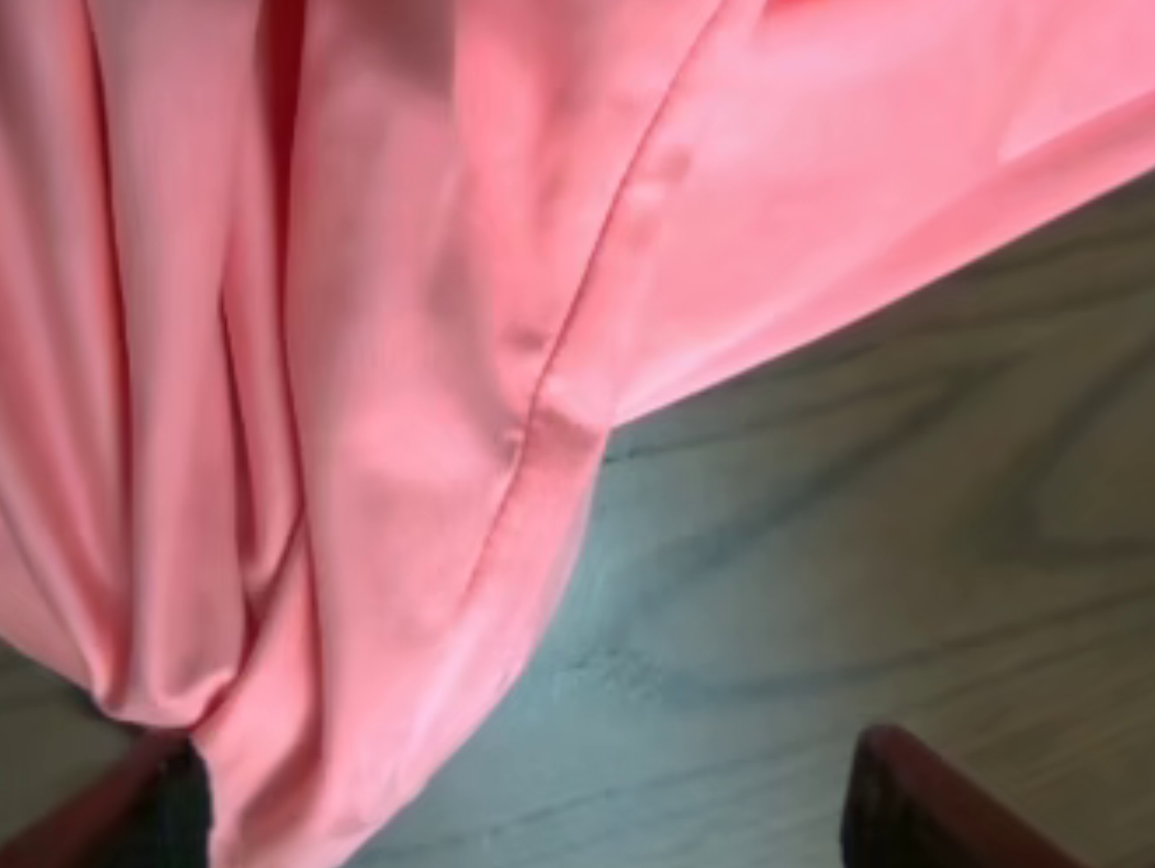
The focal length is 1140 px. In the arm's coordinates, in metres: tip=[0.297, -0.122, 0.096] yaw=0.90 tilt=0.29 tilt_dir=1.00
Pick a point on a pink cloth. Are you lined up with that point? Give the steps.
Pink cloth: pixel (264, 124)
Spot straight below the gripper: (363, 455)
Offset right in the picture ≈ -0.010 m
Offset up in the picture ≈ 0.041 m
Picture right, in the arm's axes = (cos(yaw), sin(yaw)) = (cos(0.90), sin(0.90)) = (0.622, 0.783)
Picture up, in the arm's axes = (-sin(yaw), cos(yaw)) = (-0.783, 0.622)
Move = offset right × picture right + offset up × picture up = -0.010 × (0.622, 0.783) + 0.041 × (-0.783, 0.622) = (-0.038, 0.018) m
Goal = tip + move = (0.297, -0.122) + (-0.038, 0.018) = (0.259, -0.104) m
Length of the move = √((-0.038)² + 0.018²) = 0.042 m
Lined up (within 0.02 m)? 0.042 ≥ 0.02, so no
